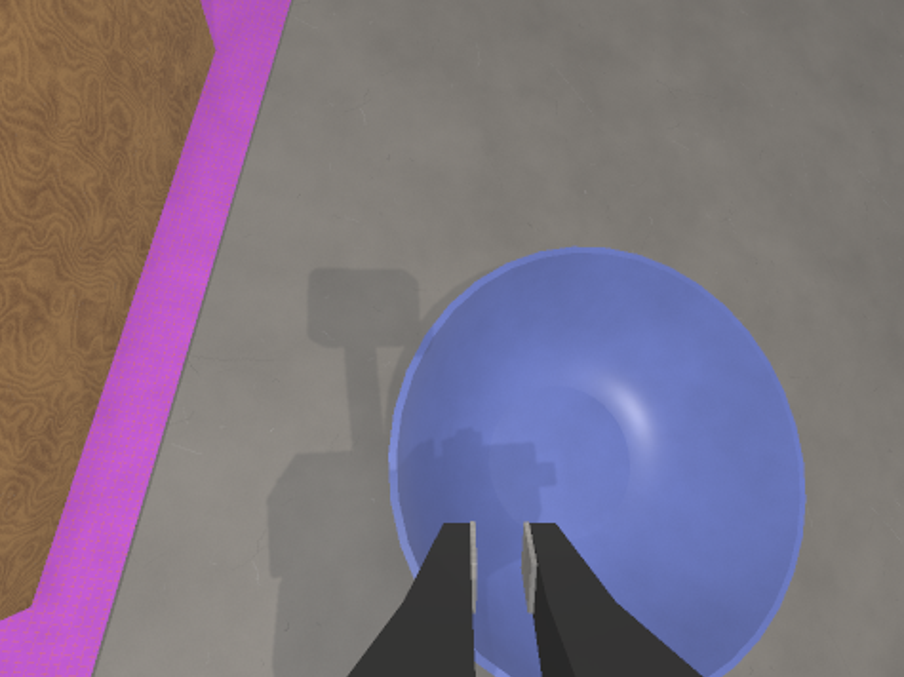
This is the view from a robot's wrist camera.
1. Which way must you shift to be aligned with the bowl at pixel (604,453): left or right?
Right.
2. How far across, left or right, is the spot at pixel (851,674) from the jaws?
21.0 cm to the right.
3. Which way is the spot at pixel (773,582) from the fingertips, left or right, and how far?
12.6 cm to the right.
4. Tell me the horizontal and vertical moves to align the end effector with the spot at pixel (813,588).
19.2 cm to the right; 12.8 cm down.
5. Is the bowl at pixel (604,453) still farther away than 5.6 cm along the line the tool tip is pointing?
Yes.
6. What's the depth to the spot at pixel (773,582)?
20.9 cm.
7. Determine the vertical component, in the gripper camera image, of the spot at pixel (773,582)'s offset from the gripper's pointing line.
7.3 cm down.
